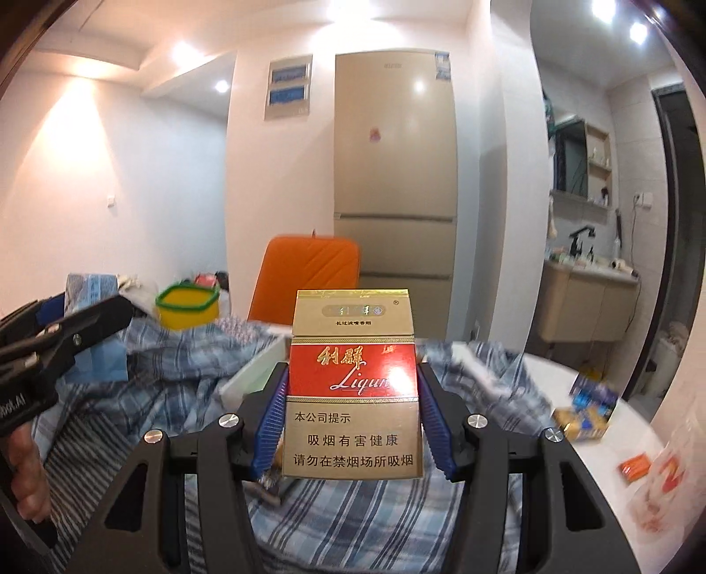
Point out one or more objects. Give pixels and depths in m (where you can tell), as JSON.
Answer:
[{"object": "gold-and-red cigarette pack", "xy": [353, 384], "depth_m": 0.108}, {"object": "tissue pack", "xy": [91, 287]}]

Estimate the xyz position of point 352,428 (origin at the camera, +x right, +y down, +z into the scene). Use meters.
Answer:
(0.000, 0.051, 0.098)

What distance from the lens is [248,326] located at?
1.790ft

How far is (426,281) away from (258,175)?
1.310 metres

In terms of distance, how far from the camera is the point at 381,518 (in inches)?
7.44

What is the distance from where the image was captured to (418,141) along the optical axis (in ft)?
3.167

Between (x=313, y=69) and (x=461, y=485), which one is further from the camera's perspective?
(x=313, y=69)

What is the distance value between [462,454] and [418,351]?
0.455m

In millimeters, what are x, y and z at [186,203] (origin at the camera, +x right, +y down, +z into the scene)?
(-1988, -1133, 2663)

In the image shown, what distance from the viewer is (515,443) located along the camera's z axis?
6.5 centimetres

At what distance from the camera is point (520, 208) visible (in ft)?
3.388

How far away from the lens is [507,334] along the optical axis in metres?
1.226

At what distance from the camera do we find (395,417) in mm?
100

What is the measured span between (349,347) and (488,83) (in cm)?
165.8

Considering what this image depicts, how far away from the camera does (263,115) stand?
1.480 metres

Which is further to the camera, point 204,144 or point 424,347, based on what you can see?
point 204,144

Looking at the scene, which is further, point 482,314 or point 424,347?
point 482,314

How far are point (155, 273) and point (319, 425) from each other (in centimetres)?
321.0
